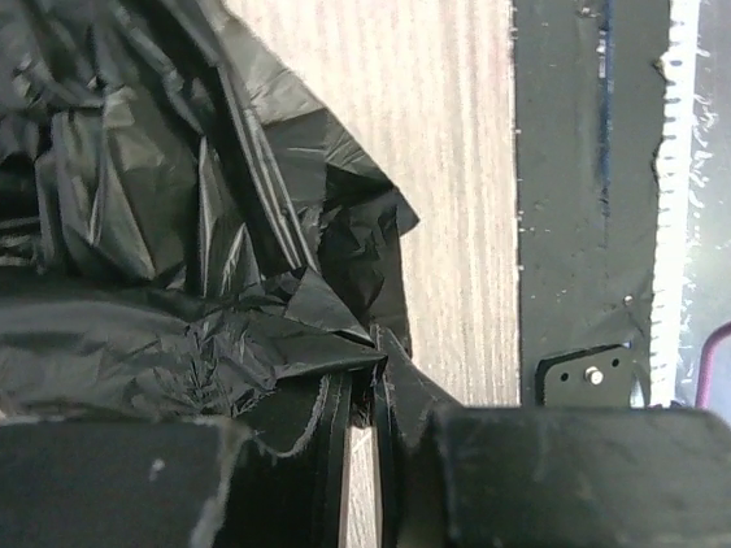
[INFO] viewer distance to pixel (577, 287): 12.3 inches.
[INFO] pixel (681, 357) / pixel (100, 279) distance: 14.4 inches.
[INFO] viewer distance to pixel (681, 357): 13.9 inches.
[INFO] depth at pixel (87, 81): 7.3 inches.
